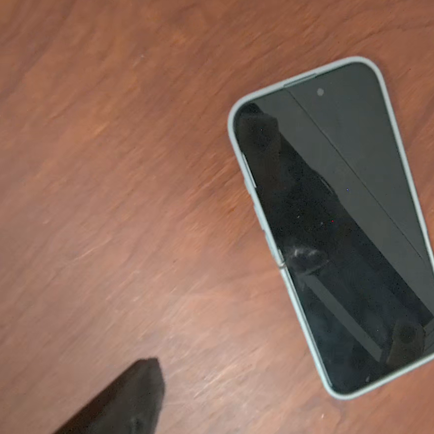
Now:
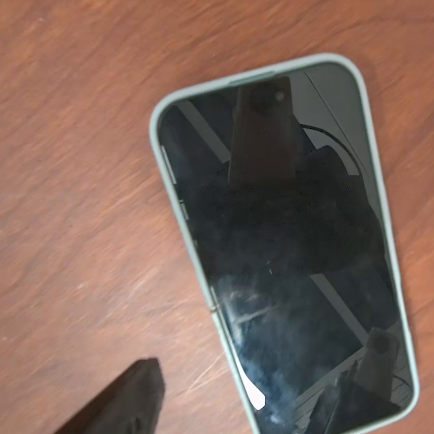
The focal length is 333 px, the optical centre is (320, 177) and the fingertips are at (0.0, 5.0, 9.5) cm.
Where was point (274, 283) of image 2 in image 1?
[327, 241]
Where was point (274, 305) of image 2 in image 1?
[329, 259]
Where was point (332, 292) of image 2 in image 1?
[373, 245]
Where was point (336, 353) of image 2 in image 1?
[381, 297]
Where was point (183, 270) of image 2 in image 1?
[253, 241]
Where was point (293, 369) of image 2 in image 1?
[348, 316]
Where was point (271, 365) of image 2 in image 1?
[331, 314]
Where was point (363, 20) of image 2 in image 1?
[374, 31]
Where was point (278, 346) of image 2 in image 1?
[335, 296]
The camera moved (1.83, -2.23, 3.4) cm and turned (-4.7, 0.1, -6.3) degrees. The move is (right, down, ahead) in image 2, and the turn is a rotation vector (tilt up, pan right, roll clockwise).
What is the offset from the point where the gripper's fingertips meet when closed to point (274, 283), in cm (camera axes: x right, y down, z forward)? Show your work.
Same point in image 1: (327, 241)
Lens distortion: small
Corrected for the turn = (327, 241) rotated by (4.7, -0.1, 6.3) degrees = (321, 213)
Shift in y = 213 - 283 = -70 px
Pixels from centre = 213 - 177 = 36 px
Depth = (focal length * move down - pixels from centre * move ahead) / shift = (333 * (-2.23) - 36 * 3.4) / (-70) = (-742.59 - 122.4) / (-70) = -864.99 / (-70) = 12.4 cm
Right of the camera: about -1.7 cm
Down from the camera: about 3.7 cm
From the fingertips = (right, down, depth) - fingertips = (-1.7, 3.7, 12.4) - (0.0, 5.0, 9.5) = (-1.7, -1.3, 2.9) cm
Between the fingers? no
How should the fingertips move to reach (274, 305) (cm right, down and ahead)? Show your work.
Same point in image 1: (329, 259)
Lens distortion: small
Corrected for the turn = (329, 259) rotated by (4.7, -0.1, 6.3) degrees = (321, 231)
Shift in y = 231 - 305 = -74 px
Pixels from centre = 231 - 177 = 54 px
Depth = (focal length * move down - pixels from centre * move ahead) / shift = (333 * (-2.23) - 54 * 3.4) / (-74) = (-742.59 - 183.6) / (-74) = -926.19 / (-74) = 12.5 cm
Right of the camera: about -1.7 cm
Down from the camera: about 4.5 cm
From the fingertips = (right, down, depth) - fingertips = (-1.7, 4.5, 12.5) - (0.0, 5.0, 9.5) = (-1.7, -0.5, 3.0) cm
Between the fingers? no
